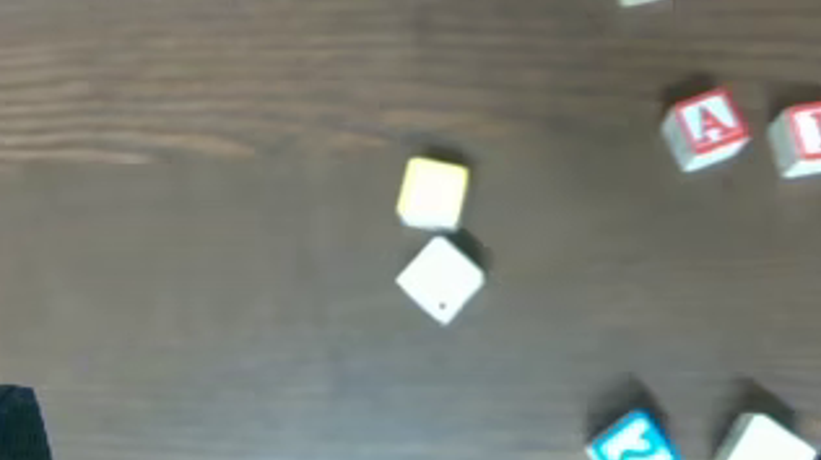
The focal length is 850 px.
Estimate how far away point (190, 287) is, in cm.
45.5
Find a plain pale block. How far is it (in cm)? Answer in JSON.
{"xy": [765, 458], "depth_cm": 38.1}
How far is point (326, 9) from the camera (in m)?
0.503
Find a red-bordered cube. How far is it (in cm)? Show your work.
Position in the image: (707, 133)
Endpoints: (669, 147), (739, 113)
Size in pixels = sqrt((739 - 669)^2 + (147 - 113)^2) = 78 px
True size ≈ 3.9 cm
Depth = focal length * true size / size in pixels = 850 * 3.9 / 78 = 42.5 cm
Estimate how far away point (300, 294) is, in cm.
45.0
